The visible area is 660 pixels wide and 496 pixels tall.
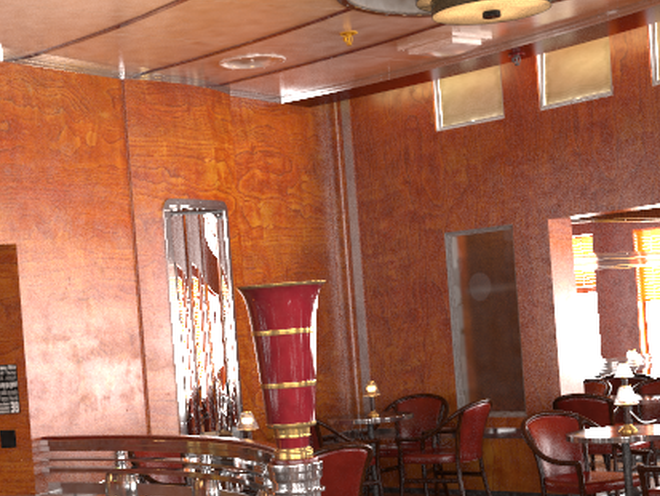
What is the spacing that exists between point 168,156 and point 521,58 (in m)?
2.55

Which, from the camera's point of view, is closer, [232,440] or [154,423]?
[232,440]

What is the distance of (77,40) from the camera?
837 cm

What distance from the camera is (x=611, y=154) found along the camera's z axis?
10.00m

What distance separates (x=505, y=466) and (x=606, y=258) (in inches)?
70.6

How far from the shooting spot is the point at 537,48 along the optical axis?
383 inches

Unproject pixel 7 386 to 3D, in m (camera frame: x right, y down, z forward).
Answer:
(-1.96, 0.84, 8.49)

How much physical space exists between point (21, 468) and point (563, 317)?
418cm

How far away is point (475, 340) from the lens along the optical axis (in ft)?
36.1

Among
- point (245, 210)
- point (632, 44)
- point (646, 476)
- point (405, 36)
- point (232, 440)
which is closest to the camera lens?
point (232, 440)

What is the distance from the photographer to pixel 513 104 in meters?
10.7

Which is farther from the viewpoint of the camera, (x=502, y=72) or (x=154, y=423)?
(x=502, y=72)

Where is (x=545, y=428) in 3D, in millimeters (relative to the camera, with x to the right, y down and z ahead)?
(1262, 1056, 8339)

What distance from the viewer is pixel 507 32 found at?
932 cm

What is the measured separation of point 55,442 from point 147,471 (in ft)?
2.59

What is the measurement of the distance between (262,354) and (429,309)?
5309 millimetres

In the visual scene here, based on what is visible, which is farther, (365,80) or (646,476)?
(365,80)

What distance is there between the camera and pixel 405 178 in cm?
1138

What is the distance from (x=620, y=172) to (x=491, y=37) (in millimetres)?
1400

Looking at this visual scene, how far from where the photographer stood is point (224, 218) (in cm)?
1019

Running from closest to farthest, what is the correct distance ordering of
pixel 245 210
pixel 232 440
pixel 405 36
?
pixel 232 440 < pixel 405 36 < pixel 245 210

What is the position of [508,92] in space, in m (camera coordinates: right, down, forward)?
(1.32, -1.15, 10.68)

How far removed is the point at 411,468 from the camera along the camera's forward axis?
11.4 metres
